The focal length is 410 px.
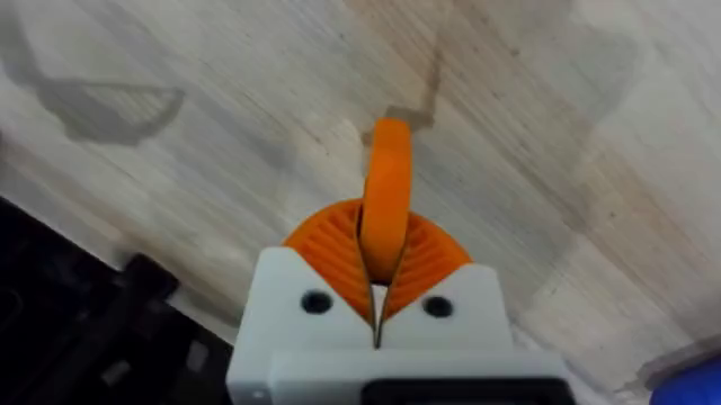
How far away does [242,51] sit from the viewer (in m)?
0.245

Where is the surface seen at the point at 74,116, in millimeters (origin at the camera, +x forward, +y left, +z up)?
(288, 203, 56)

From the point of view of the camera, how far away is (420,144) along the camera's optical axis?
257 mm

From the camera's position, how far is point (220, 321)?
37.5 centimetres

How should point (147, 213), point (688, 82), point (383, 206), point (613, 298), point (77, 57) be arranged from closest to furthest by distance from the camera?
point (383, 206)
point (688, 82)
point (77, 57)
point (613, 298)
point (147, 213)

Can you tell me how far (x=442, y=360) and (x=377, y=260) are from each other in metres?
0.070

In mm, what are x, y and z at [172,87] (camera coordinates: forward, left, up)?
(264, 123, 71)

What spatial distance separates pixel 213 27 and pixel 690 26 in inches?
9.90

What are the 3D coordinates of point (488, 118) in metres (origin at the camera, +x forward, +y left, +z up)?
(0.242, -0.072, 0.046)

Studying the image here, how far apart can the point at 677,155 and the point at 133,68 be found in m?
0.332

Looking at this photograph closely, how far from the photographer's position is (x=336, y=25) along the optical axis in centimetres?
22.9

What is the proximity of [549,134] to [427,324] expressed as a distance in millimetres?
159

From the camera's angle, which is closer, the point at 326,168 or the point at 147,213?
the point at 326,168

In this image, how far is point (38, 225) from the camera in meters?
0.345

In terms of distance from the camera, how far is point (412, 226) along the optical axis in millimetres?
183

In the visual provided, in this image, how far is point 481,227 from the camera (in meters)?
0.280

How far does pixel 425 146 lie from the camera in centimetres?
25.7

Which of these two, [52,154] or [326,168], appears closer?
[326,168]

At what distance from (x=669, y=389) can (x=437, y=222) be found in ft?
0.719

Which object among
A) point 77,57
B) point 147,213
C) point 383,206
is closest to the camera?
point 383,206

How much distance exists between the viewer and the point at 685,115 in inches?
8.80

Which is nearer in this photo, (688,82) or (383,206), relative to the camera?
(383,206)

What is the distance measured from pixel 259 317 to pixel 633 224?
243 millimetres
